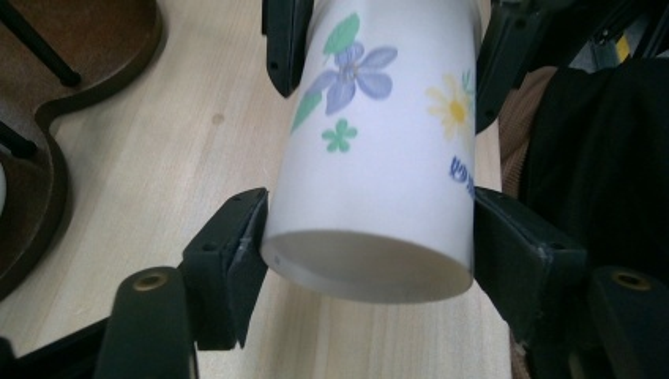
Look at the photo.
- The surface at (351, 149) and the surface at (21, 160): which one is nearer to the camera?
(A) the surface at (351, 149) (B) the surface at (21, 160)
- A
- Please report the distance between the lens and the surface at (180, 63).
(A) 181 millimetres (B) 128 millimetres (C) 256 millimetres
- A
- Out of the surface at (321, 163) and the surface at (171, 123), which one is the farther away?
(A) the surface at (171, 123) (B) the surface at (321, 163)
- A
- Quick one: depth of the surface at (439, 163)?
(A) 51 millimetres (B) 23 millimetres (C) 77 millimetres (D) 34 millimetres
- C
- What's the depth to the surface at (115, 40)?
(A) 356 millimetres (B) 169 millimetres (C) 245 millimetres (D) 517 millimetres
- B
